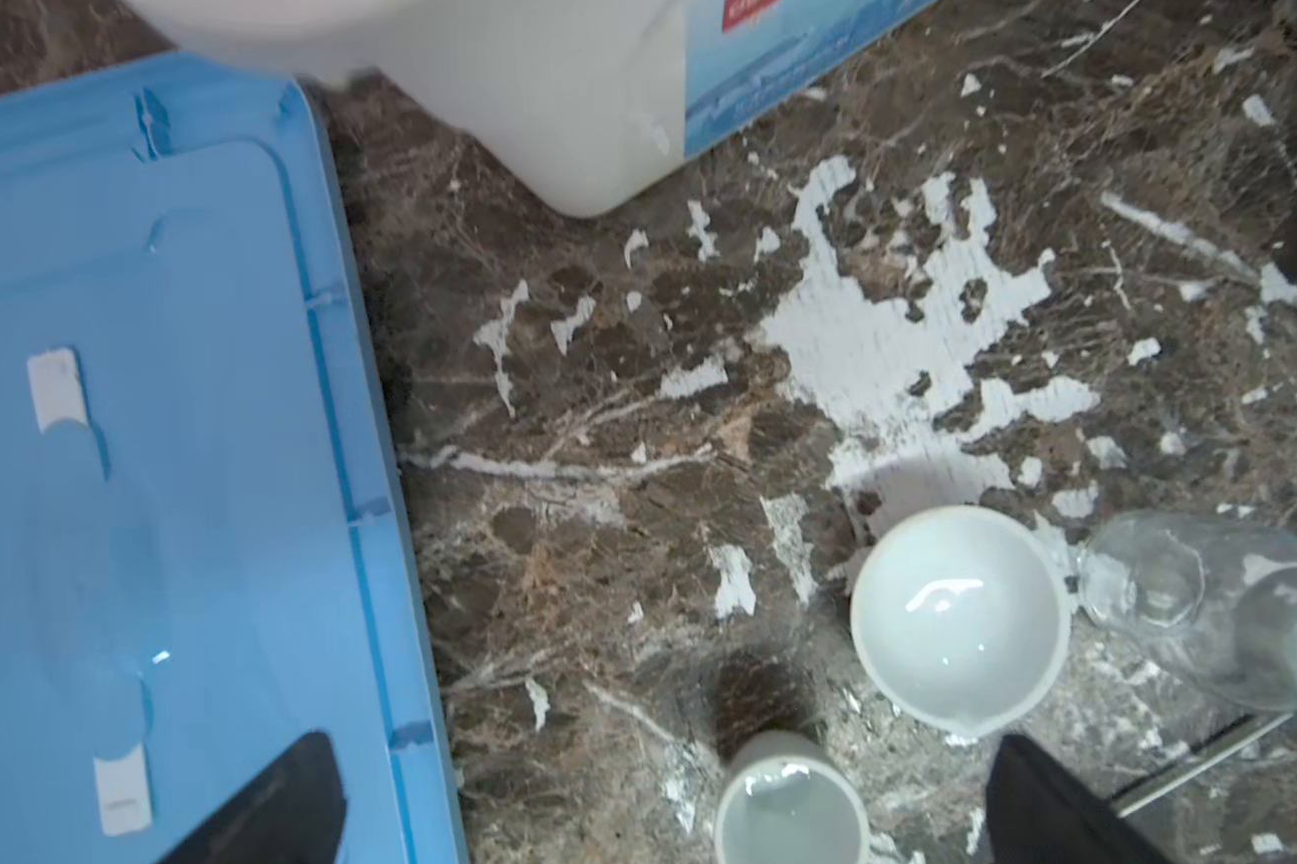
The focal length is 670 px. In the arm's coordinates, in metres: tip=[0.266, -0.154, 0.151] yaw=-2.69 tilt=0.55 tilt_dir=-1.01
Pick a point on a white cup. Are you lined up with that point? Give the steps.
White cup: at (792, 827)
Going straight down, the gripper lands at: (680, 579)
Gap right in the picture ≈ 0.035 m
Gap up in the picture ≈ -0.067 m
Picture right, in the arm's axes = (cos(yaw), sin(yaw)) = (cos(-2.69), sin(-2.69)) = (-0.900, -0.436)
Picture up, in the arm's axes = (-sin(yaw), cos(yaw)) = (0.436, -0.900)
Move = gap right × picture right + gap up × picture up = 0.035 × (-0.900, -0.436) + (-0.067) × (0.436, -0.900) = (-0.061, 0.045) m
Goal = tip + move = (0.266, -0.154) + (-0.061, 0.045) = (0.205, -0.109) m
Distance to move = √((-0.061)² + 0.045²) = 0.076 m
Lined up (within 0.02 m)? 0.076 ≥ 0.02, so no
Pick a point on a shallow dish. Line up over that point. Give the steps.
Shallow dish: at (957, 616)
Going straight down, the gripper lands at: (680, 579)
Gap right in the picture ≈ 0.089 m
Gap up in the picture ≈ -0.007 m
Picture right, in the arm's axes = (cos(yaw), sin(yaw)) = (cos(-2.69), sin(-2.69)) = (-0.900, -0.436)
Picture up, in the arm's axes = (-sin(yaw), cos(yaw)) = (0.436, -0.900)
Move = gap right × picture right + gap up × picture up = 0.089 × (-0.900, -0.436) + (-0.007) × (0.436, -0.900) = (-0.083, -0.033) m
Goal = tip + move = (0.266, -0.154) + (-0.083, -0.033) = (0.183, -0.187) m
Distance to move = √((-0.083)² + (-0.033)²) = 0.089 m
Already lined up (within 0.02 m)? 0.089 ≥ 0.02, so no
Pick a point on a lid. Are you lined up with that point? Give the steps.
Lid: at (36, 519)
Going straight down, the gripper lands at: (680, 579)
Gap right in the picture ≈ -0.238 m
Gap up in the picture ≈ 0.020 m
Picture right, in the arm's axes = (cos(yaw), sin(yaw)) = (cos(-2.69), sin(-2.69)) = (-0.900, -0.436)
Picture up, in the arm's axes = (-sin(yaw), cos(yaw)) = (0.436, -0.900)
Move = gap right × picture right + gap up × picture up = -0.238 × (-0.900, -0.436) + 0.020 × (0.436, -0.900) = (0.223, 0.086) m
Goal = tip + move = (0.266, -0.154) + (0.223, 0.086) = (0.489, -0.068) m
Distance to move = √(0.223² + 0.086²) = 0.239 m
Lined up (within 0.02 m)? 0.239 ≥ 0.02, so no
